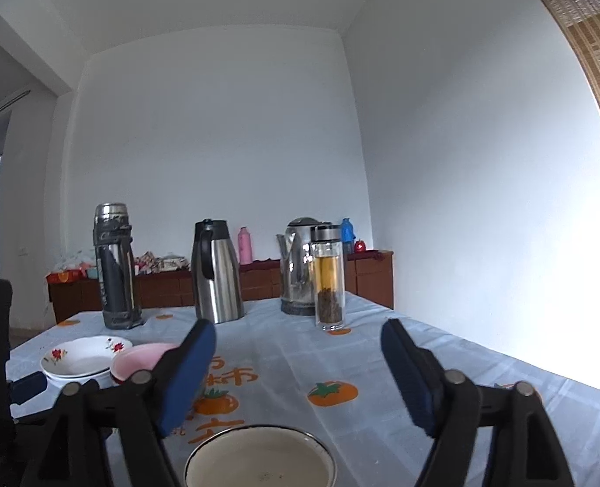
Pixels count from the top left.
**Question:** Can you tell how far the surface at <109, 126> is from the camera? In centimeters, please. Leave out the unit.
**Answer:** 232.5

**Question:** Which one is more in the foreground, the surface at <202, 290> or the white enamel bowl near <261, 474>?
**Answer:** white enamel bowl near <261, 474>

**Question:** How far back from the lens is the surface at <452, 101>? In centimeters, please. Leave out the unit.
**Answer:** 147.4

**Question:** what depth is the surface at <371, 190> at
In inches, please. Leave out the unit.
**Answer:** 112.4

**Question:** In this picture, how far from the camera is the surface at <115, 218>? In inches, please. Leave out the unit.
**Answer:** 22.3

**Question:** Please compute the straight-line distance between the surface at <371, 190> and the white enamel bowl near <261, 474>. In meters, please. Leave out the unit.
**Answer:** 2.921

